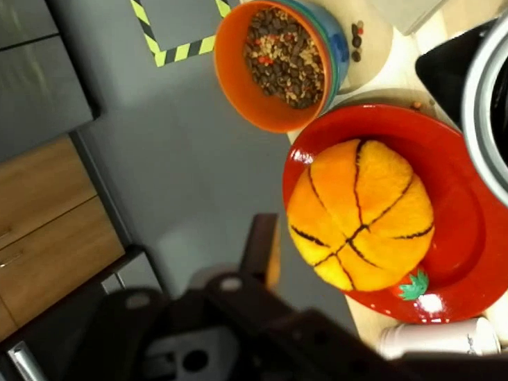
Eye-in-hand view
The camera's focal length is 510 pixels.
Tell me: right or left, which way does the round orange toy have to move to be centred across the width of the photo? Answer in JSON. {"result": "left"}
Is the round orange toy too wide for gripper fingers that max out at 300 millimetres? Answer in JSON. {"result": false}
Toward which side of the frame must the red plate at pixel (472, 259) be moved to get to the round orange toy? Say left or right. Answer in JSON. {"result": "left"}
